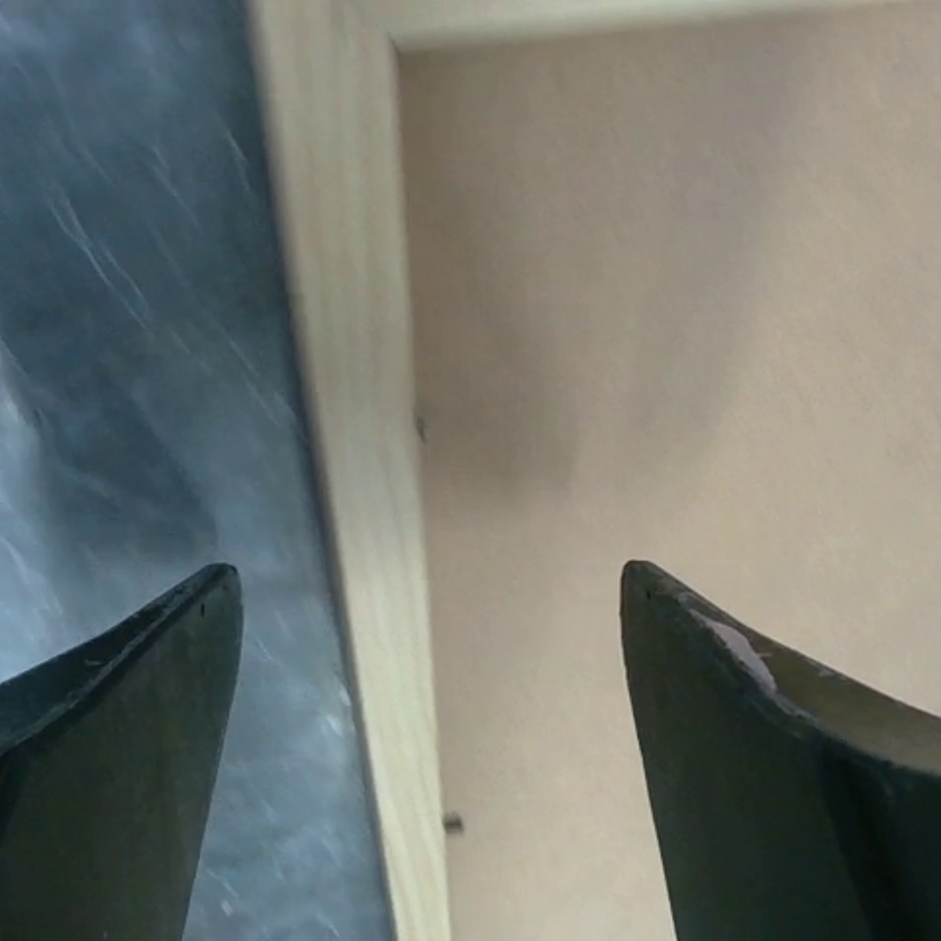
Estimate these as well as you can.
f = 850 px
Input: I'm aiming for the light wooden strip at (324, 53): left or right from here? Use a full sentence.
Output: Horizontally, the light wooden strip at (324, 53) is offset from the gripper to the left.
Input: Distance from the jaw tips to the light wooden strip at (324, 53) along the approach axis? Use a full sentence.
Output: Counting only the direction the gripper points, the light wooden strip at (324, 53) is ahead of the jaw tips by 2.5 centimetres.
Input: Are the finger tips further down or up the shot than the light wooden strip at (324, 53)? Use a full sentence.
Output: The finger tips are further down in the shot.
